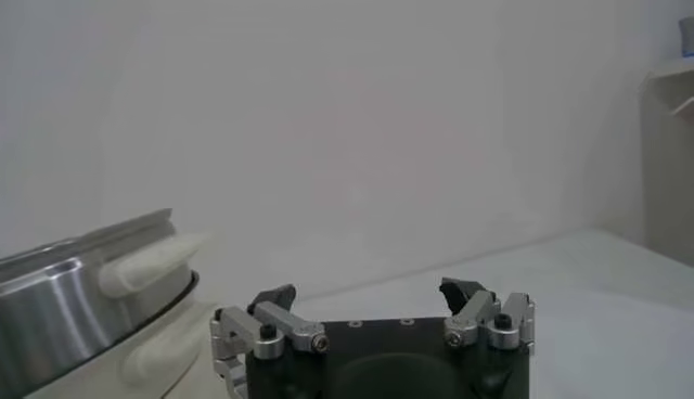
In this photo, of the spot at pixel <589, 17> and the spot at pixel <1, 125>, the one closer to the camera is the spot at pixel <589, 17>.
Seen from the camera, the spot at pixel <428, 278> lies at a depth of 56.8 cm.
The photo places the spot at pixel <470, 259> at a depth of 58.9 cm.
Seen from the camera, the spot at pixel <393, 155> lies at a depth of 56.3 cm.
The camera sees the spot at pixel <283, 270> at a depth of 61.7 cm.
